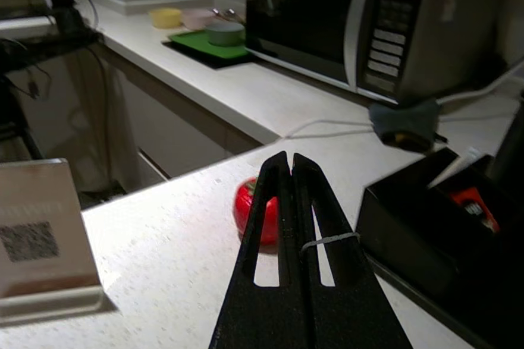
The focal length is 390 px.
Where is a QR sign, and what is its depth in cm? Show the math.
Pixel: (27, 239)
Endpoints: (3, 244), (54, 238)
Apparent size = √((54 − 3)² + (244 − 238)²) = 51 px
True size ≈ 4.4 cm
Distance = focal length × true size / apparent size = 390 × 4.4 / 51 = 33.6 cm
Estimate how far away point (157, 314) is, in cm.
38.3
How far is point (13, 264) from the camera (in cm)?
35.9
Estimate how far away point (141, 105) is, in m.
1.259
